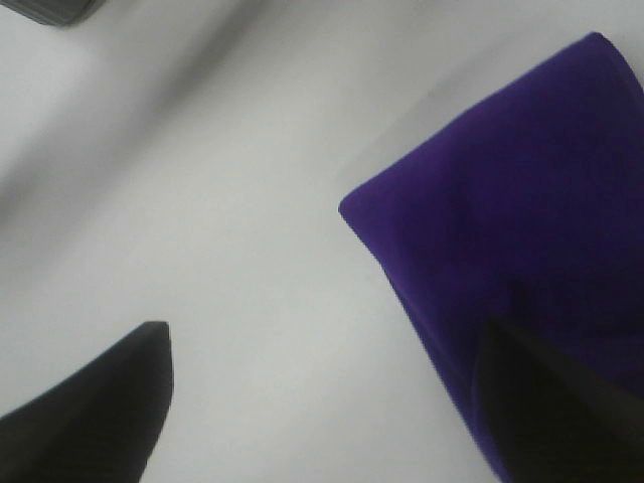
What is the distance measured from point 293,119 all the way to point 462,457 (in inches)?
8.00

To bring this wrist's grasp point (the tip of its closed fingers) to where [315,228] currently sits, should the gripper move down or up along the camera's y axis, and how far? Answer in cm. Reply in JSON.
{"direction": "up", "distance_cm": 2.9}

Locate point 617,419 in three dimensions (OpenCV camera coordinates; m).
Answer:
(0.044, 0.029, 0.075)

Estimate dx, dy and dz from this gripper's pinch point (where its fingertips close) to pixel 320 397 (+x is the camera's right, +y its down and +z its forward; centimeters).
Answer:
(-0.1, 6.2, 15.1)

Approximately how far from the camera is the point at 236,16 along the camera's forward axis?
326 millimetres

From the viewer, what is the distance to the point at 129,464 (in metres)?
0.098

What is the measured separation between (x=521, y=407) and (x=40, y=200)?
0.358 m

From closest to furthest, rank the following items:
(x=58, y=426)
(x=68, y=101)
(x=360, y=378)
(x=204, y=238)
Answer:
(x=58, y=426) < (x=360, y=378) < (x=204, y=238) < (x=68, y=101)

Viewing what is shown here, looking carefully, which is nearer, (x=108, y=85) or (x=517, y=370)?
(x=517, y=370)

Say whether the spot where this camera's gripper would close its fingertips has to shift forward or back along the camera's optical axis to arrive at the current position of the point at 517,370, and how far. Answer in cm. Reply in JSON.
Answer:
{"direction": "back", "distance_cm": 2.0}

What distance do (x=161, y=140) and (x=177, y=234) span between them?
0.065 metres

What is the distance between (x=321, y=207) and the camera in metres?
0.288

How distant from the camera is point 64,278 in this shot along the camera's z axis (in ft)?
1.127

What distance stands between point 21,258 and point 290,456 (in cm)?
23.7

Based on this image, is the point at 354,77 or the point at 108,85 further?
the point at 108,85

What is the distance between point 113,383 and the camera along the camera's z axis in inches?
3.55

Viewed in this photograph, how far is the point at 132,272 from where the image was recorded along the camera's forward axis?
0.325 meters

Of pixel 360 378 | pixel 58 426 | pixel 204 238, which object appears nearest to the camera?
pixel 58 426

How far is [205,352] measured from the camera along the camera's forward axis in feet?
0.980

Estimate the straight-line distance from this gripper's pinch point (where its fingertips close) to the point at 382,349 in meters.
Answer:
0.151

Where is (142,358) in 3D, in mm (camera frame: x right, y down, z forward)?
(-36, 27, 102)

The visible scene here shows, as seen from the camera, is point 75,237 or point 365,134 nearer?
point 365,134

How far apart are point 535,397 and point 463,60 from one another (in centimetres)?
22.0

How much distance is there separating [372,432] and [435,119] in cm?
16.8

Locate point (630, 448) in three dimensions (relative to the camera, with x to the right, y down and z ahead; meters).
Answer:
(0.041, 0.030, 0.067)

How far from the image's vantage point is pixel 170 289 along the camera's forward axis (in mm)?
313

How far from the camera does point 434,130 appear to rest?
27.3 centimetres
